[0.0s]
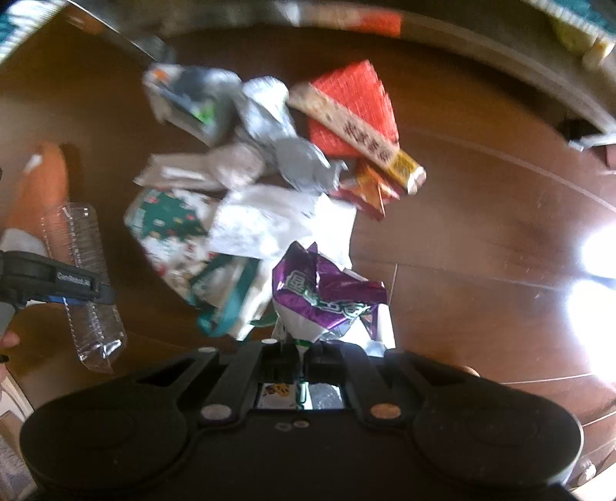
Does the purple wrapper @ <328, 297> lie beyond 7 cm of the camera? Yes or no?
yes

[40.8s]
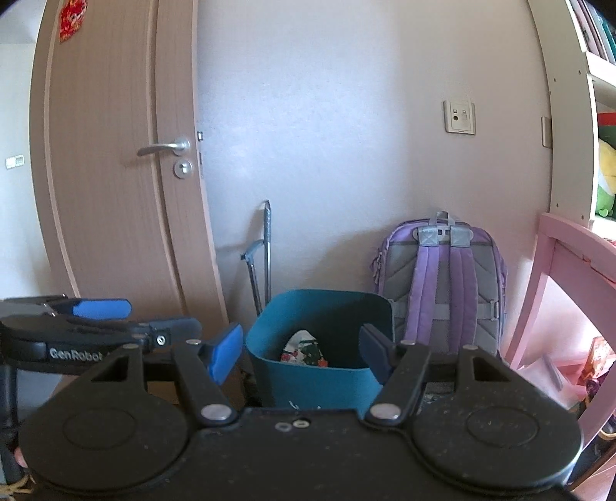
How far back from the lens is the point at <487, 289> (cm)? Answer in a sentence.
In camera coordinates, the point at <487, 289> has a depth of 56.6 cm.

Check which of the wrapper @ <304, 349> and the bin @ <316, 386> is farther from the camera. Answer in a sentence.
Of the wrapper @ <304, 349> and the bin @ <316, 386>, the more distant from the viewpoint is the wrapper.

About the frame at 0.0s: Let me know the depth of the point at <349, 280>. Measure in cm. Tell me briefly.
The point at <349, 280> sits 11.6 cm from the camera.

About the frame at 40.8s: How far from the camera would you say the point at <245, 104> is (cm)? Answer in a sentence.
Along the camera's viewing axis, the point at <245, 104> is 71.1 cm out.

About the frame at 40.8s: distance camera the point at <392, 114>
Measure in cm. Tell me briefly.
The point at <392, 114> is at a depth of 62.7 cm.

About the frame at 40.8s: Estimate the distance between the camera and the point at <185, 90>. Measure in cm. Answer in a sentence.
The camera sees the point at <185, 90> at a depth of 61.9 cm.

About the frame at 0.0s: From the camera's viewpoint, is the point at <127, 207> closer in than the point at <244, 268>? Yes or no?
no

